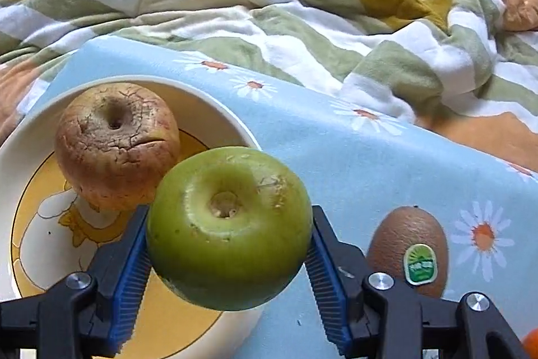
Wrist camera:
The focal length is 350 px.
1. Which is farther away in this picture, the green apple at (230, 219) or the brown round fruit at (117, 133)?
the brown round fruit
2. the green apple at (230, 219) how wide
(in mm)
about 45 mm
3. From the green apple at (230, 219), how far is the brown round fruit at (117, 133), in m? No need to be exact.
about 0.10 m
